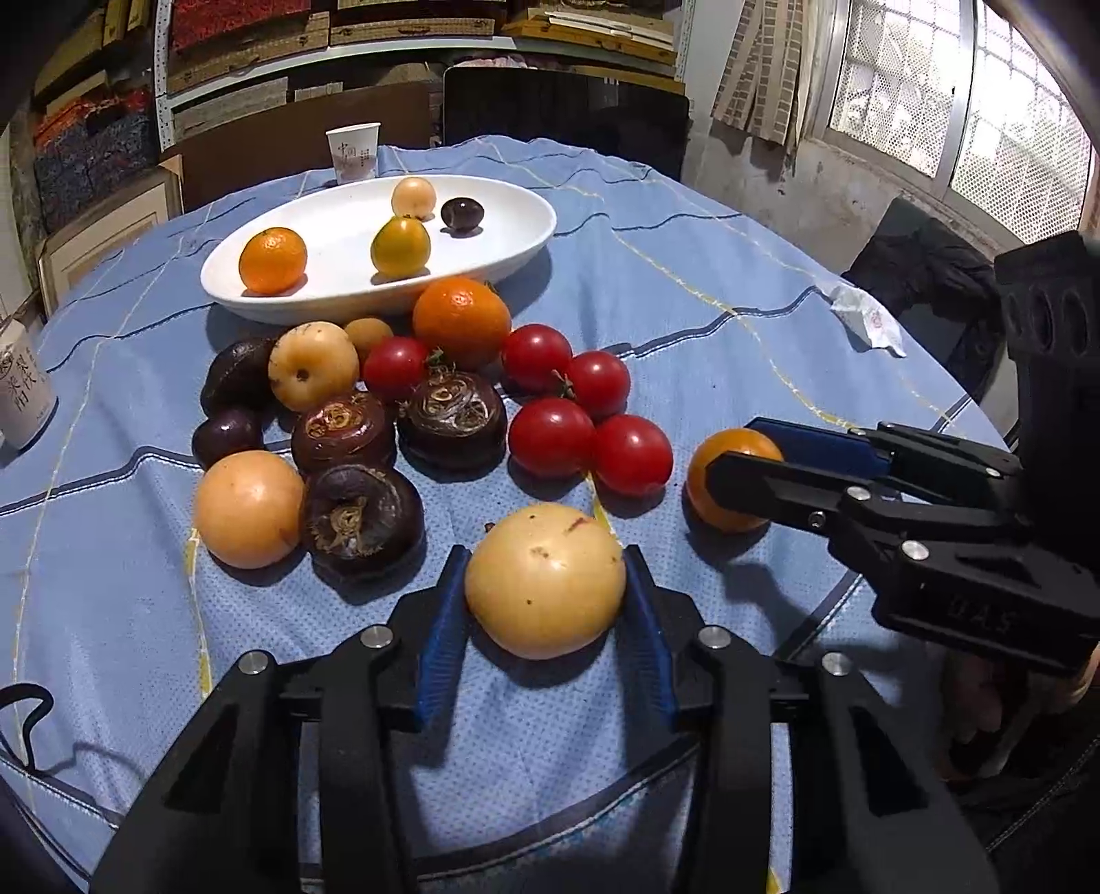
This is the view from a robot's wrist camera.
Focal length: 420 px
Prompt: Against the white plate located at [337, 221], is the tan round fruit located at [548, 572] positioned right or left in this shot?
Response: Right.

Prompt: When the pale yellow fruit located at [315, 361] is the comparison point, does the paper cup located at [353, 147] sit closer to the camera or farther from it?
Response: Farther.

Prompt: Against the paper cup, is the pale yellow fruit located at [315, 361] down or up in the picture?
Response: Down.

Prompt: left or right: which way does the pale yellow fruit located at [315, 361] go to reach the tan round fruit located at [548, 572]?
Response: Right.

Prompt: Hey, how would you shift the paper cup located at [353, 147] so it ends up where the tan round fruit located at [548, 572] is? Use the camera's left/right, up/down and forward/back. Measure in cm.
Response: 23.8 cm right / 40.8 cm down / 29.0 cm back.

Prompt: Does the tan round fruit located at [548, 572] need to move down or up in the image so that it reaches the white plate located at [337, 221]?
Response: Up.

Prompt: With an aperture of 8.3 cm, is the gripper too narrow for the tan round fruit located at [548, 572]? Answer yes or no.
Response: No.

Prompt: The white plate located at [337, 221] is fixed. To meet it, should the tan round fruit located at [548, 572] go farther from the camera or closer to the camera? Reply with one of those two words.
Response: Farther.

